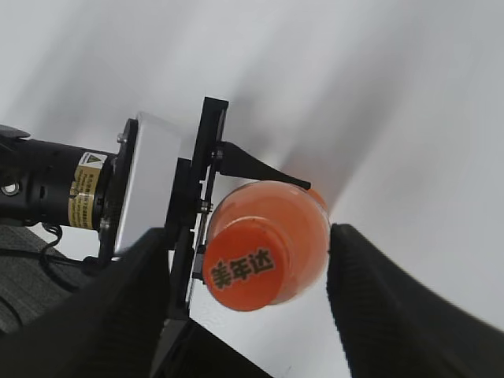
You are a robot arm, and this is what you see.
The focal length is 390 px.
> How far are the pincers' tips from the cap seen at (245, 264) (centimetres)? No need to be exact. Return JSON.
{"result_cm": 1}
